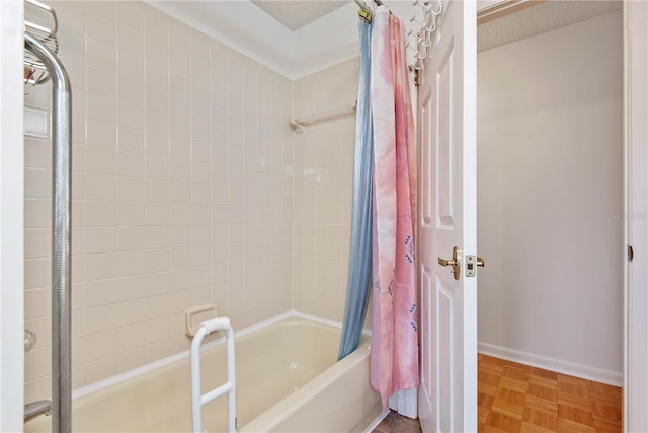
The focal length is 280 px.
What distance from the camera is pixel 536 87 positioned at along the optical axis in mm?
2041

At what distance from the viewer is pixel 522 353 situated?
2.09 m

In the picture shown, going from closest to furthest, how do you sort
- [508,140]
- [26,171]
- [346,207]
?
[26,171]
[346,207]
[508,140]

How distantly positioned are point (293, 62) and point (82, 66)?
1281mm

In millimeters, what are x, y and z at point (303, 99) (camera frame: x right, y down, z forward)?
(-148, -830, 2008)

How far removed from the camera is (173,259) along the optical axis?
138cm

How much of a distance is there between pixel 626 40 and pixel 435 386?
5.42 feet

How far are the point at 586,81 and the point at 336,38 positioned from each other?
1.69 metres

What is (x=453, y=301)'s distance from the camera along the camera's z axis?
37.7 inches

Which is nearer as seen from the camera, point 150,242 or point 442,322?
point 442,322

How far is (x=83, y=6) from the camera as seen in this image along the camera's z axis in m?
1.11

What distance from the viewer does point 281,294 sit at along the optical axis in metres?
1.95

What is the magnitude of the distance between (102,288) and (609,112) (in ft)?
9.79

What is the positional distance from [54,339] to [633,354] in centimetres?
188

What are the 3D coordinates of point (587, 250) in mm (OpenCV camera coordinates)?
(1767, 231, 1887)

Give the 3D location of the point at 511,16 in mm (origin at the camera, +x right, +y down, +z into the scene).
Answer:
(1243, -1320, 1863)

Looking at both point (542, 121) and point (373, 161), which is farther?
point (542, 121)

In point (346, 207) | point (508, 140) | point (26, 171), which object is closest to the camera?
point (26, 171)

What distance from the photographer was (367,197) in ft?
4.52

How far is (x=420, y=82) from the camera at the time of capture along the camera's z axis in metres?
1.47

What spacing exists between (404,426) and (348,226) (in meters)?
1.11

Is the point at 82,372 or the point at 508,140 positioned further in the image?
the point at 508,140

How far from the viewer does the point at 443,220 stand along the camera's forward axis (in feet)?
3.57
